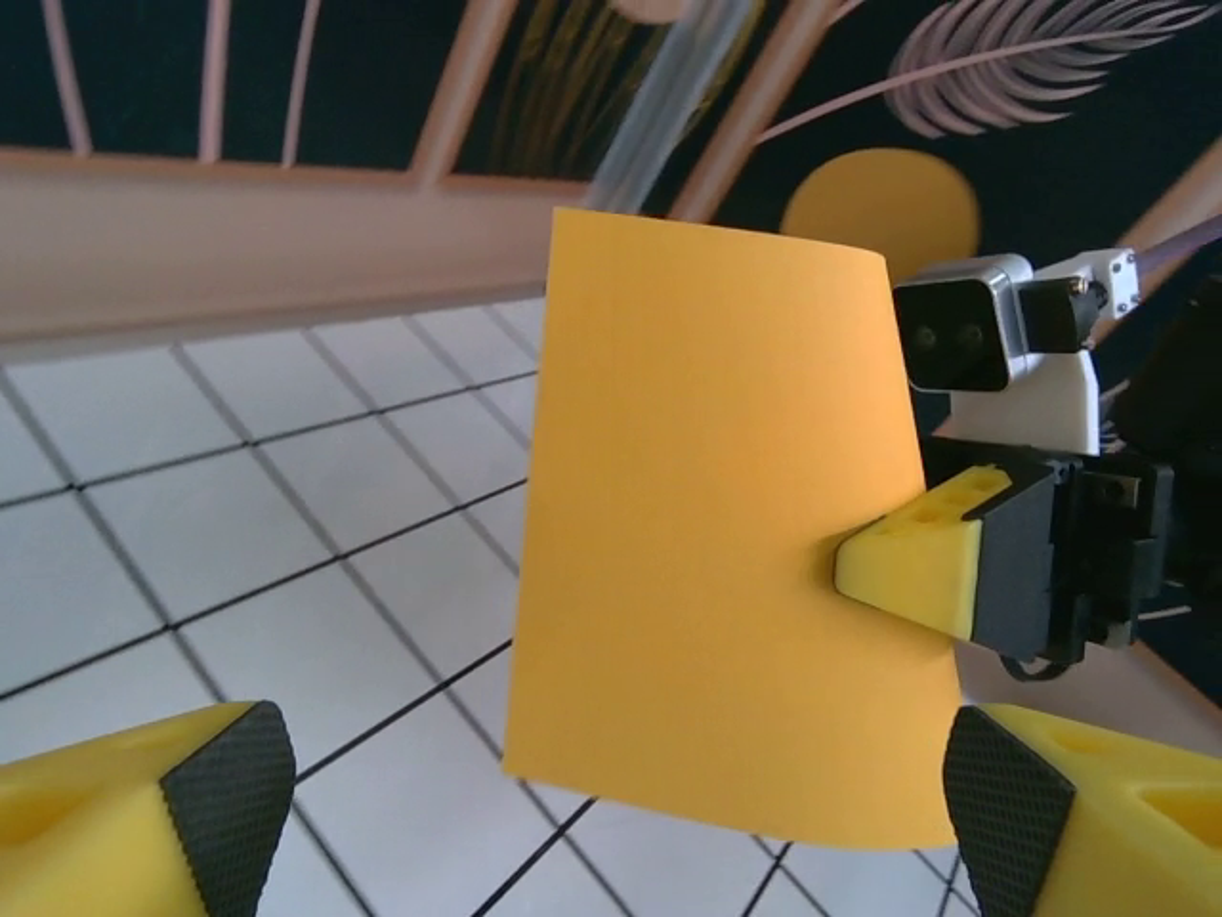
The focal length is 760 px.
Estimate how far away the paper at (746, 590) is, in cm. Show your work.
Real size ≈ 17.8 cm
Endpoints: (726, 825), (778, 237)
Size in the image = √((778 - 726)² + (825 - 237)²) = 590 px
Distance from the camera = focal length · real size / size in the image = 760 · 17.8 / 590 = 22.9 cm
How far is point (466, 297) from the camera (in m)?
0.73
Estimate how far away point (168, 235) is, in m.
0.49
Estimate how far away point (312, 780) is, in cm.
35.3
